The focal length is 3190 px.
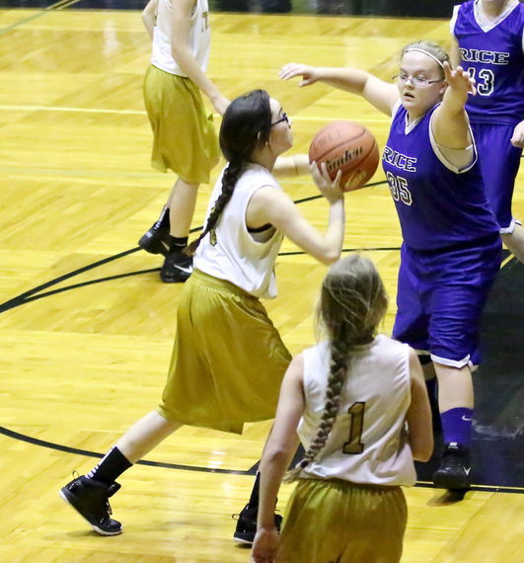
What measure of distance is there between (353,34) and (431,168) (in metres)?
14.2

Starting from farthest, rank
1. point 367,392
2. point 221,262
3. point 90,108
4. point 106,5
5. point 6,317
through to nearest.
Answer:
point 106,5 → point 90,108 → point 6,317 → point 221,262 → point 367,392

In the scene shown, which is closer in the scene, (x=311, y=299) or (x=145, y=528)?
(x=145, y=528)

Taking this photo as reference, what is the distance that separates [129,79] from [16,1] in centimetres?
552

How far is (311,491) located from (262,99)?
2097 millimetres

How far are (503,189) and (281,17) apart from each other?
43.6 ft

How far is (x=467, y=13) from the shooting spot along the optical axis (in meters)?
13.5

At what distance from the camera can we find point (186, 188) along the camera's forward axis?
601 inches

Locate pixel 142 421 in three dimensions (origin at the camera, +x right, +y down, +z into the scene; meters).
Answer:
(-0.38, 0.44, 10.03)

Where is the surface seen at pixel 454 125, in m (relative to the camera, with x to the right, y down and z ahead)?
(0.63, -0.51, 10.38)

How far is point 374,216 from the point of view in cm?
1684

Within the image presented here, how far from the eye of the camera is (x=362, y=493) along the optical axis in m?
7.51

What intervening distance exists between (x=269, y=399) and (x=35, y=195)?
8.20 metres

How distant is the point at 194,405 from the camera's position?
32.1ft

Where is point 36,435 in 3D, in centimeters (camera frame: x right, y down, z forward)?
(-84, 57, 1186)

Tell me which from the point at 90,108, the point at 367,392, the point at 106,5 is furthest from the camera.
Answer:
the point at 106,5

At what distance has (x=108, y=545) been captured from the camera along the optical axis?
10.2 metres

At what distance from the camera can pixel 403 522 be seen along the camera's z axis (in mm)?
7626

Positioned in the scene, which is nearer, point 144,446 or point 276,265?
point 144,446

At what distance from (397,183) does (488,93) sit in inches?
99.3

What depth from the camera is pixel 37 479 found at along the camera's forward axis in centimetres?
1112

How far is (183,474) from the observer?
1117 centimetres

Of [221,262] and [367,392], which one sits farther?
[221,262]
